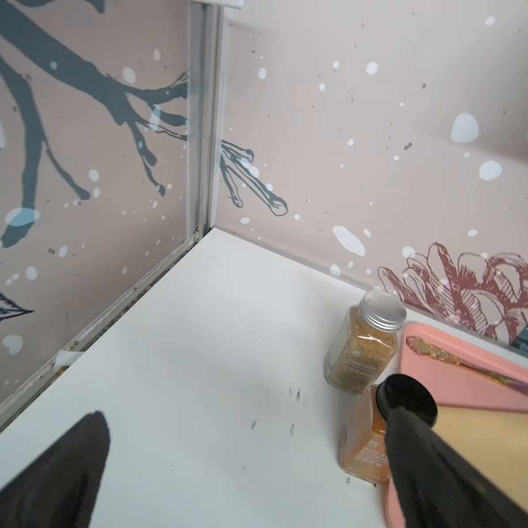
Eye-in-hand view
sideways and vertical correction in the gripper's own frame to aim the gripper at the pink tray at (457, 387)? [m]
right 0.26, then down 0.21
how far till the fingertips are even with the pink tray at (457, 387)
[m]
0.19
